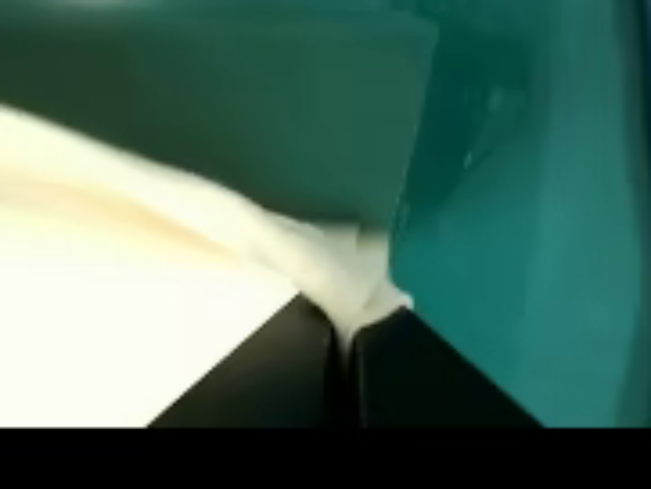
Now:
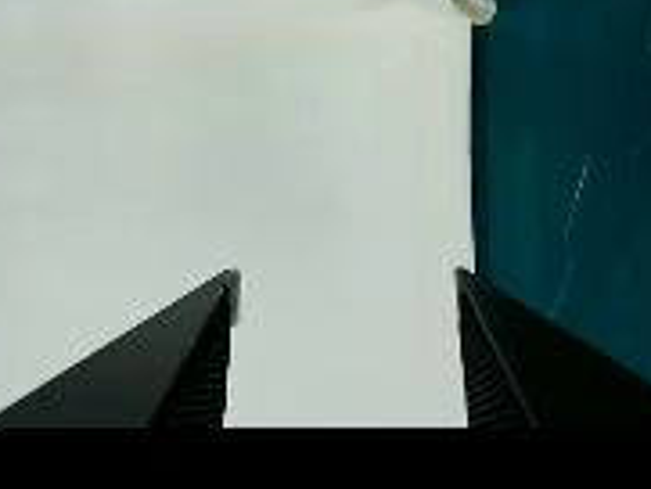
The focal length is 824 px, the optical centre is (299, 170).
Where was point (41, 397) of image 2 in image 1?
on the gripper
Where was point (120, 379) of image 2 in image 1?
on the gripper
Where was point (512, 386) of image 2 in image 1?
on the gripper
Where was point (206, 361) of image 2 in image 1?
on the gripper
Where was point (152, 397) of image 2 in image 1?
on the gripper
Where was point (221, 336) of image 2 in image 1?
on the gripper
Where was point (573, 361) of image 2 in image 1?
on the gripper
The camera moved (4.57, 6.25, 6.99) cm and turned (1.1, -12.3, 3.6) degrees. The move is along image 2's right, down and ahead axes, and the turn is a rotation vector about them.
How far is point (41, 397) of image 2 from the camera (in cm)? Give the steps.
Same point in image 1: it moves with the camera, so can't triangulate
Depth: about 10.8 cm
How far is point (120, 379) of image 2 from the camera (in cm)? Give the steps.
Same point in image 1: it moves with the camera, so can't triangulate
Depth: about 11.4 cm
